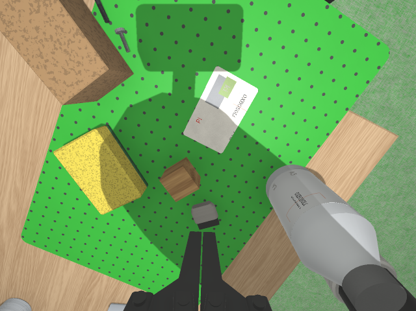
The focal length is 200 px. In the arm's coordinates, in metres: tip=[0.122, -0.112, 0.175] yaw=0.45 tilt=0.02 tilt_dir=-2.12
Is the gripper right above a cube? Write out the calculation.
Cube: pixel (181, 179)
Where the gripper would land: (207, 153)
Error right in the image ≈ -0.028 m
Error up in the image ≈ -0.023 m
Image right, in the arm's axes = (cos(yaw), sin(yaw)) = (cos(0.45), sin(0.45)) = (0.900, 0.435)
Image up, in the arm's axes = (-sin(yaw), cos(yaw)) = (-0.435, 0.900)
Move = error right × image right + error up × image up = -0.028 × (0.900, 0.435) + (-0.023) × (-0.435, 0.900) = (-0.015, -0.033) m
Target = tip + move = (0.122, -0.112) + (-0.015, -0.033) = (0.107, -0.145) m
Length of the move = √((-0.015)² + (-0.033)²) = 0.036 m
Lined up (within 0.02 m)? 0.036 ≥ 0.02, so no
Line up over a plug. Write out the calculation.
Plug: pixel (204, 215)
Where the gripper would land: (207, 153)
Error right in the image ≈ 0.001 m
Error up in the image ≈ -0.083 m
Image right, in the arm's axes = (cos(yaw), sin(yaw)) = (cos(0.45), sin(0.45)) = (0.900, 0.435)
Image up, in the arm's axes = (-sin(yaw), cos(yaw)) = (-0.435, 0.900)
Move = error right × image right + error up × image up = 0.001 × (0.900, 0.435) + (-0.083) × (-0.435, 0.900) = (0.037, -0.074) m
Target = tip + move = (0.122, -0.112) + (0.037, -0.074) = (0.159, -0.186) m
Length of the move = √(0.037² + (-0.074)²) = 0.083 m
Lined up to begin with (within 0.02 m)? 0.083 ≥ 0.02, so no
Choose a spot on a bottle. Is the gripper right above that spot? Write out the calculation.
Bottle: pixel (333, 238)
Where the gripper would land: (207, 153)
Error right in the image ≈ 0.094 m
Error up in the image ≈ -0.023 m
Image right, in the arm's axes = (cos(yaw), sin(yaw)) = (cos(0.45), sin(0.45)) = (0.900, 0.435)
Image up, in the arm's axes = (-sin(yaw), cos(yaw)) = (-0.435, 0.900)
Move = error right × image right + error up × image up = 0.094 × (0.900, 0.435) + (-0.023) × (-0.435, 0.900) = (0.095, 0.020) m
Target = tip + move = (0.122, -0.112) + (0.095, 0.020) = (0.217, -0.092) m
Length of the move = √(0.095² + 0.020²) = 0.097 m
Lined up (within 0.02 m)? 0.097 ≥ 0.02, so no
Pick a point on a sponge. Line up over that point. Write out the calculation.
Sponge: pixel (103, 169)
Where the gripper would land: (207, 153)
Error right in the image ≈ -0.115 m
Error up in the image ≈ -0.015 m
Image right, in the arm's axes = (cos(yaw), sin(yaw)) = (cos(0.45), sin(0.45)) = (0.900, 0.435)
Image up, in the arm's axes = (-sin(yaw), cos(yaw)) = (-0.435, 0.900)
Move = error right × image right + error up × image up = -0.115 × (0.900, 0.435) + (-0.015) × (-0.435, 0.900) = (-0.097, -0.064) m
Target = tip + move = (0.122, -0.112) + (-0.097, -0.064) = (0.025, -0.176) m
Length of the move = √((-0.097)² + (-0.064)²) = 0.116 m
Lined up to begin with (within 0.02 m)? 0.116 ≥ 0.02, so no
